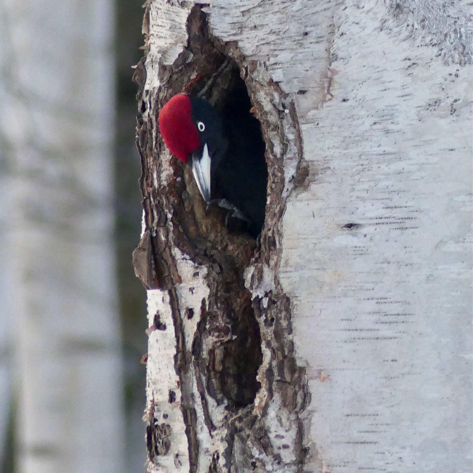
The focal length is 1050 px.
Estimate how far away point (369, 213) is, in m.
0.63
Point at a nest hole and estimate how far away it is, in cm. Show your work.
Position in the image: (239, 147)
Edges: (223, 56), (255, 238)
Size in pixels = √((255 - 223)² + (238 - 56)²) = 185 px
Actual size ≈ 15.8 cm
Depth = focal length · actual size / size in pixels = 1050 · 15.8 / 185 = 89.7 cm
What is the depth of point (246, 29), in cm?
66.7
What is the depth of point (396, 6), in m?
0.63
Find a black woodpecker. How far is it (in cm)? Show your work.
Position in the image: (220, 152)
Edges: (178, 94), (264, 216)
Size in pixels = √((264 - 178)² + (216 - 94)²) = 149 px
Actual size ≈ 12.4 cm
Depth = focal length · actual size / size in pixels = 1050 · 12.4 / 149 = 87.4 cm
